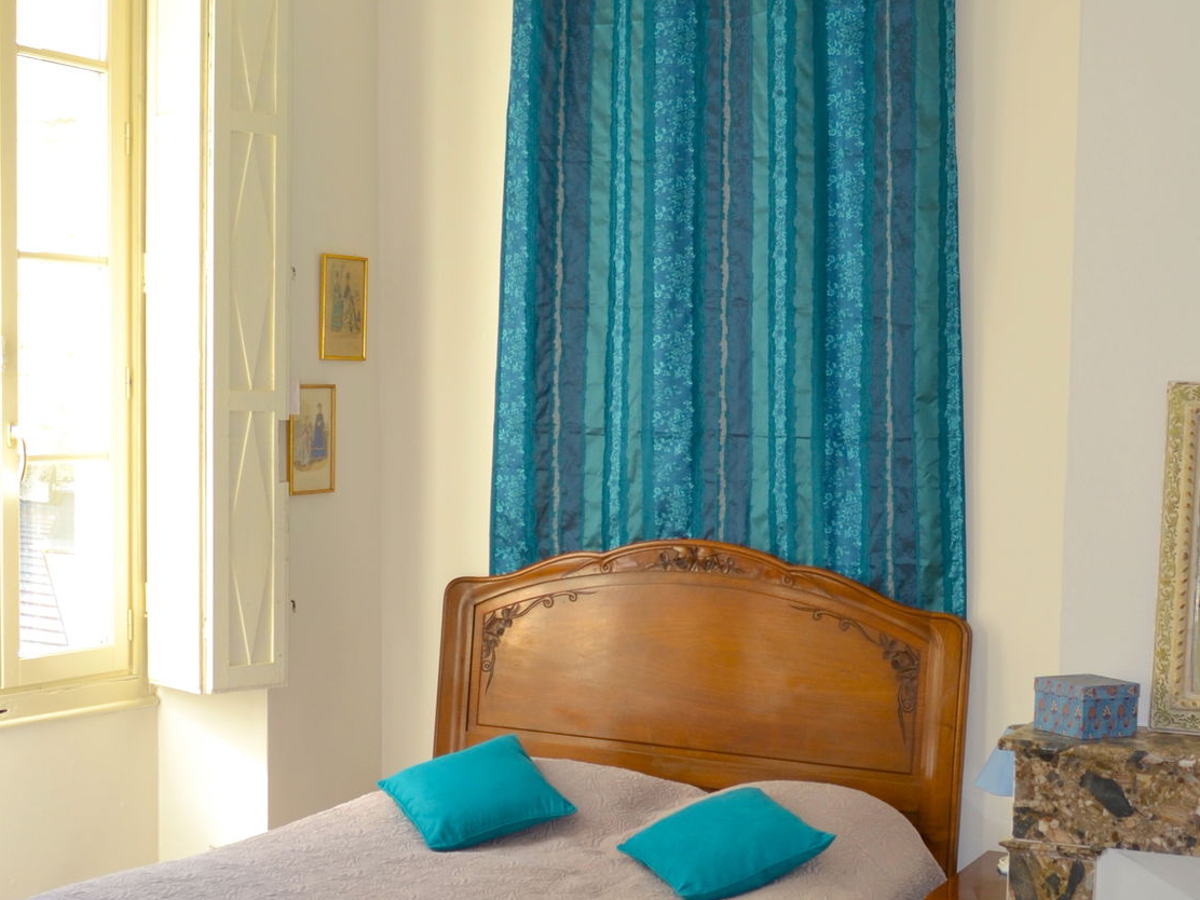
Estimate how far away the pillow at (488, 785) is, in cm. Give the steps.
Opposite edges: (380, 782), (573, 811)
Real span ≈ 49.9 cm
Span in pixels = √((573 - 380)² + (811 - 782)²) = 195 px
Focal length ≈ 1940 px
Depth = focal length · real span / span in pixels = 1940 · 49.9 / 195 = 496.4 cm
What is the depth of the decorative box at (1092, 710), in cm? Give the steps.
Opposite edges: (1034, 703), (1137, 710)
Real span ≈ 20.4 cm
Span in pixels = √((1137 - 1034)² + (710 - 703)²) = 103 px
Depth = focal length · real span / span in pixels = 1940 · 20.4 / 103 = 384.2 cm
